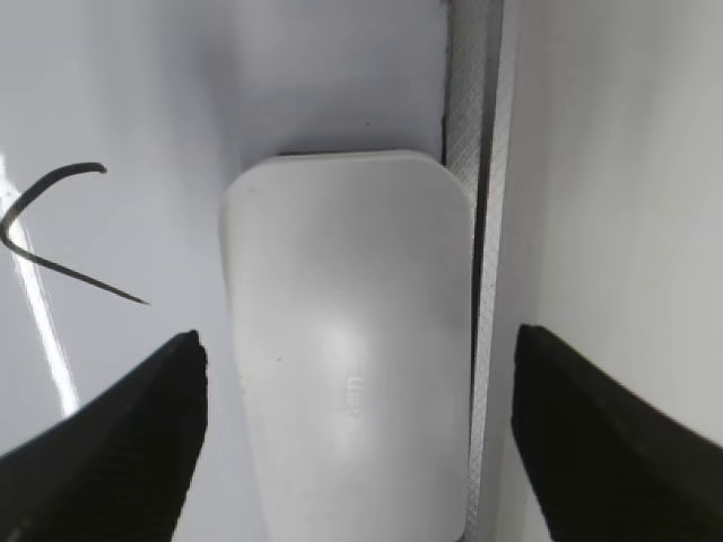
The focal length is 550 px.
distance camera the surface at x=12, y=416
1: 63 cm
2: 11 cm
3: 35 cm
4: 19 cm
4
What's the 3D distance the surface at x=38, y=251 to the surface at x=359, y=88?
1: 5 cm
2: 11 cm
2
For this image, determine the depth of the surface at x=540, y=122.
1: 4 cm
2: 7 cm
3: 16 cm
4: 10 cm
3
